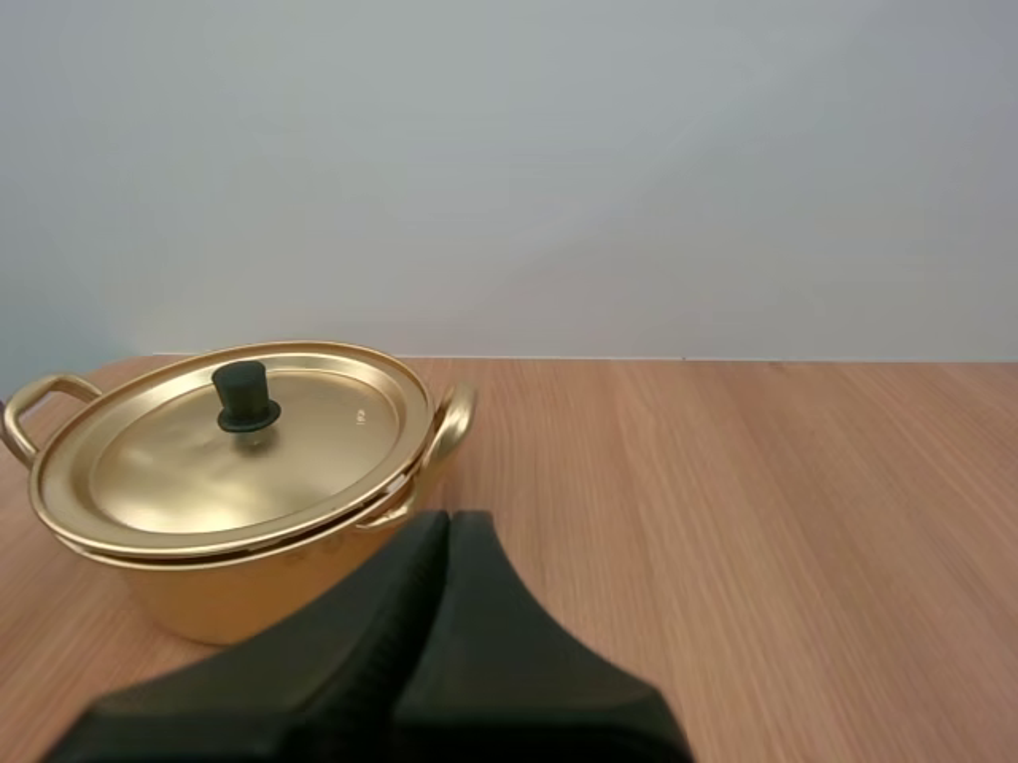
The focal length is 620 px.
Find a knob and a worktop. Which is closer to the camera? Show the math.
Knob: at (244, 395), depth ≈ 27.3 cm
Worktop: at (764, 525), depth ≈ 33.3 cm
Compare the depths: 27.3 < 33.3
Answer: knob
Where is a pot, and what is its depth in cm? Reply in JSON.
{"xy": [209, 592], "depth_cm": 23.5}
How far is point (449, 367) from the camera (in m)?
0.489
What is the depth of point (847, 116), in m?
0.410
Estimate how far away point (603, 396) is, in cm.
45.2
